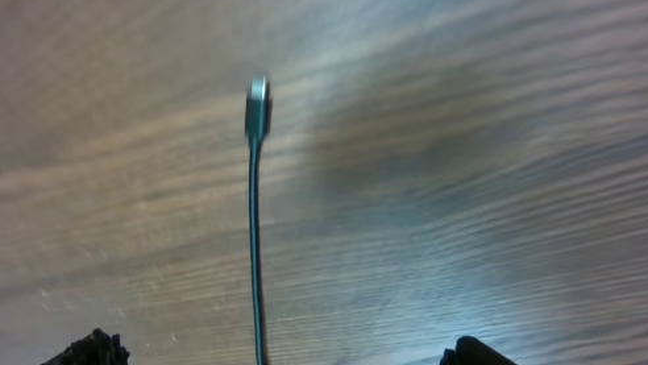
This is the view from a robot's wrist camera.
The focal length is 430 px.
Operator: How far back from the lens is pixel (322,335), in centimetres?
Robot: 24.5
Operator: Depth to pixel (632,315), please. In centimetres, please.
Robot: 21.1
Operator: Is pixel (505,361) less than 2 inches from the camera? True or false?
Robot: false
